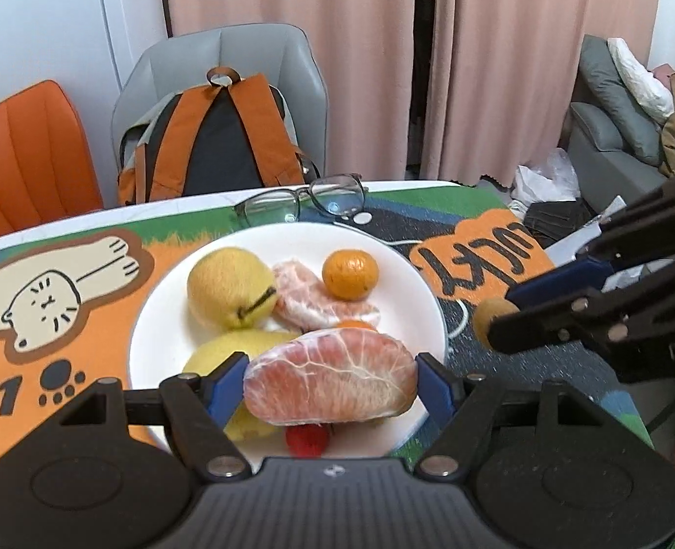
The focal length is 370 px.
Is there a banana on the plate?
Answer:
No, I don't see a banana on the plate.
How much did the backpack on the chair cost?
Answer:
I can't tell from the photo.
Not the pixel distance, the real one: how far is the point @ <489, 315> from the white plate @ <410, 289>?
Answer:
0.098 meters
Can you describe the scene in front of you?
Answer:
My gripper is holding a peeled piece of pink citrus above a white plate of fruit on a table with a colorful cartoon covering. A pair of glasses lies behind the plate, and a backpack rests on a grey chair beyond the table. Pink curtains hang in the background, with a dark grey seat off to the right.
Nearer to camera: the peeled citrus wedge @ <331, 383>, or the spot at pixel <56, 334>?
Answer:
The peeled citrus wedge @ <331, 383>
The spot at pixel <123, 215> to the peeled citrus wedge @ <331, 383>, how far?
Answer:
0.376 meters
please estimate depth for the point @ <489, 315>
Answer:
0.155 meters
